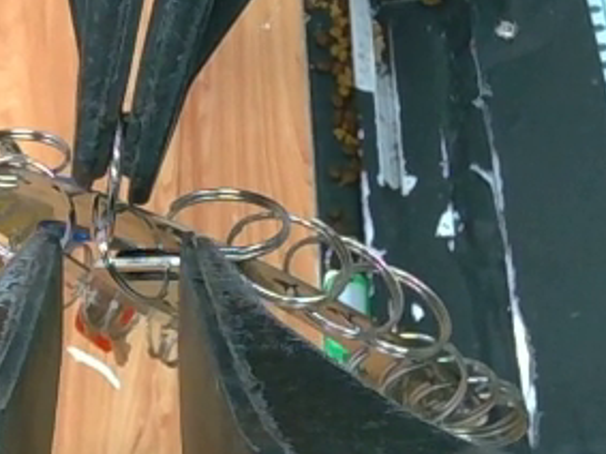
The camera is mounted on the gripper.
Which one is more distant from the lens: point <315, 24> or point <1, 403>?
point <315, 24>
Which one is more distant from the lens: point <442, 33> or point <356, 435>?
point <442, 33>
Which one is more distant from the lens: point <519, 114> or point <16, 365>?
point <519, 114>
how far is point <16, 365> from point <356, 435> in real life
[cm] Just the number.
3.4
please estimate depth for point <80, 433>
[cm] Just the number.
43.6
